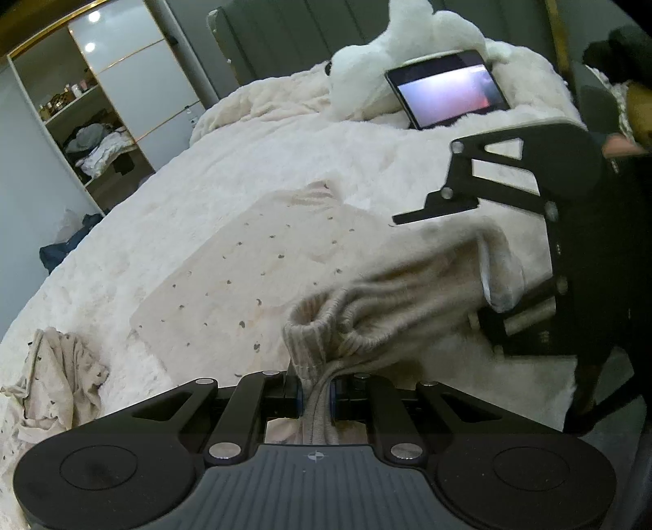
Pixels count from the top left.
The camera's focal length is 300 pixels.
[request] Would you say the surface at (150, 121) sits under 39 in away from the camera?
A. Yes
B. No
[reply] B
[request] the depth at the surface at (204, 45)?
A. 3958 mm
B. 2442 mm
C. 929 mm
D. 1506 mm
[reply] D
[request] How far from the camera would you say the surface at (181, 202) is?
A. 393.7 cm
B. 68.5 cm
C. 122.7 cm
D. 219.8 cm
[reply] B
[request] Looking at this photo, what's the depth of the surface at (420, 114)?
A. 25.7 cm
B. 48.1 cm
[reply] B
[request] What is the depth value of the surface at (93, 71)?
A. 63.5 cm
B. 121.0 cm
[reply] B
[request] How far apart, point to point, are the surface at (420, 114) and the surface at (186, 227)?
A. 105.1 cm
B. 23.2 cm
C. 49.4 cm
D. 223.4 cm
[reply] C
